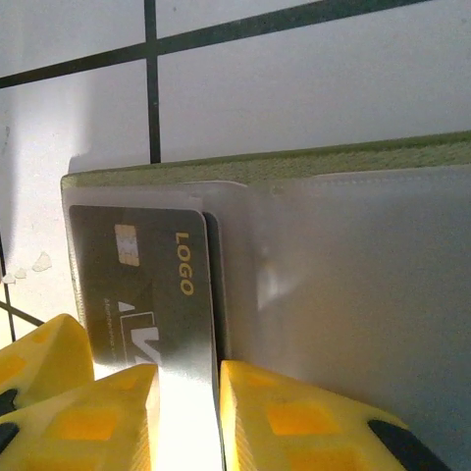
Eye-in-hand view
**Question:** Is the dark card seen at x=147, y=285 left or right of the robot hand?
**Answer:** Left, that's it.

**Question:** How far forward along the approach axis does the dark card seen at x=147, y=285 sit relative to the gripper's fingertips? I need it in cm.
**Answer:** 1.9cm more.

